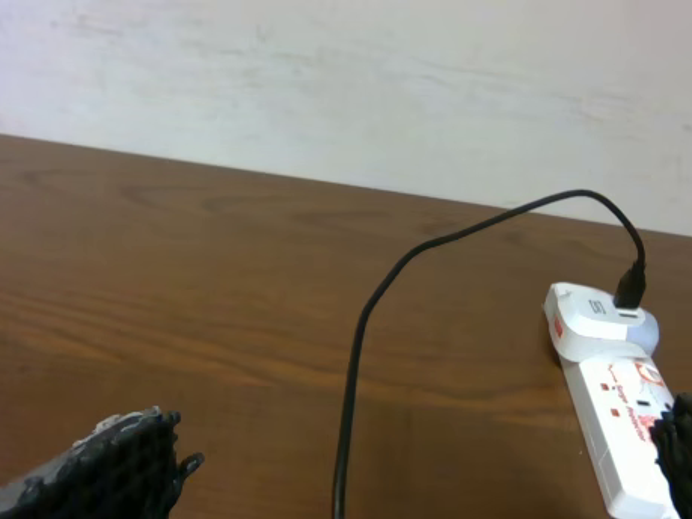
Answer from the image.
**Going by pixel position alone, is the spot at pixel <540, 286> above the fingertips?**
Yes.

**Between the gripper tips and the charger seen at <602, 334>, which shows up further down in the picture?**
The gripper tips are further down in the picture.

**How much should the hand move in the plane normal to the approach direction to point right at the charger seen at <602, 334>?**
Aligning the claw with the charger seen at <602, 334> in the tool frame takes 12.9 cm right and 10.2 cm down.

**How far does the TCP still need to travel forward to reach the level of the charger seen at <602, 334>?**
Only counting the approach direction, the charger seen at <602, 334> is forward of the fingertip plane by 20.6 cm.

